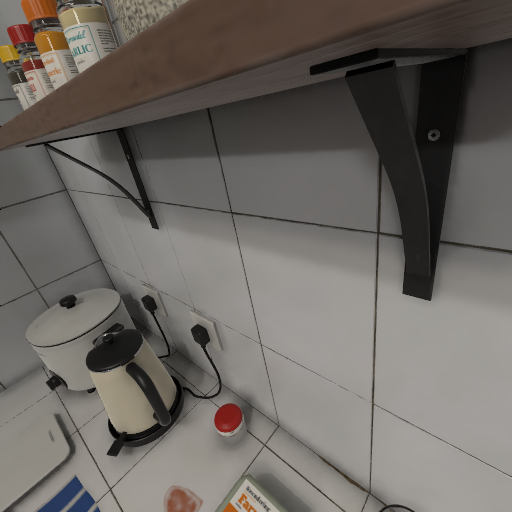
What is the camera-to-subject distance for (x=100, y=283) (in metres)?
1.004

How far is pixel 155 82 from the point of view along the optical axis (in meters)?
0.108

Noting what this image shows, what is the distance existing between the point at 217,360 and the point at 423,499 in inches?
17.66

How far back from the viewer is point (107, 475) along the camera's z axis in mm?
589

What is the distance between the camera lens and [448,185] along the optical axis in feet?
0.681

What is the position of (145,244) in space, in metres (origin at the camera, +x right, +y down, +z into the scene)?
(-0.257, -0.027, 0.652)

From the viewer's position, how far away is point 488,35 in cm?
11.4

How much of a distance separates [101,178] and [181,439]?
0.619 metres

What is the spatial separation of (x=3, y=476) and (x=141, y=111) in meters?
0.860

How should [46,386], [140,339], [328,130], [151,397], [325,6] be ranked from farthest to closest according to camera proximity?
[46,386] → [140,339] → [151,397] → [328,130] → [325,6]

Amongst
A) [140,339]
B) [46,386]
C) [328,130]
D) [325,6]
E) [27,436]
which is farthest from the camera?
[46,386]

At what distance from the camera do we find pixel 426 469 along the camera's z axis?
1.199 feet

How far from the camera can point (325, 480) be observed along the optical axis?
1.692 ft

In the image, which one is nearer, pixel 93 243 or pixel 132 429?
pixel 132 429

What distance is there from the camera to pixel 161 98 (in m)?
0.112

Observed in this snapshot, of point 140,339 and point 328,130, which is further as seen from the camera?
point 140,339

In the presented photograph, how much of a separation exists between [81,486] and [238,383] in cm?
37.1

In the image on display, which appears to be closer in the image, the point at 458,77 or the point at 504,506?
the point at 458,77

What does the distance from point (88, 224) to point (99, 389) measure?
52.8cm

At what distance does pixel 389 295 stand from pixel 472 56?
0.197 metres

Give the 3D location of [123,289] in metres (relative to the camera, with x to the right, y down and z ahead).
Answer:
(-0.460, 0.116, 0.974)

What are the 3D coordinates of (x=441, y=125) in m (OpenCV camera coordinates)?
(0.126, -0.088, 0.190)

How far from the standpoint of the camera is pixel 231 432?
0.576 m
